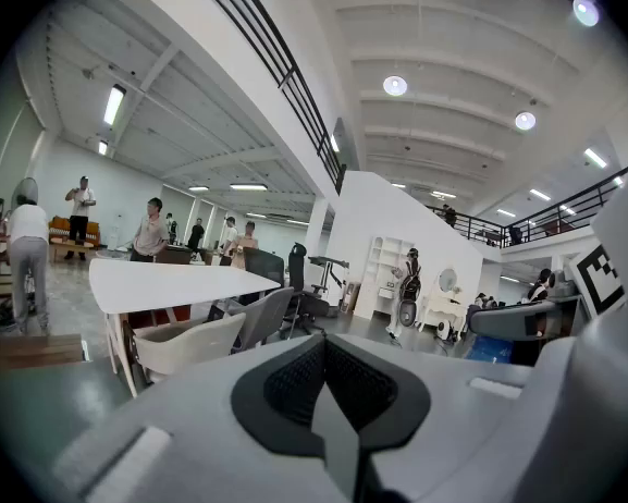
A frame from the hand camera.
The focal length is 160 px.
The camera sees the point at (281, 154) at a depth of 2.34m.
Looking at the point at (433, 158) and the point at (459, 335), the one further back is the point at (433, 158).
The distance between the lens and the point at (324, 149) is 3.34m.
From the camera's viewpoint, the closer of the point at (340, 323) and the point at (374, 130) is the point at (340, 323).
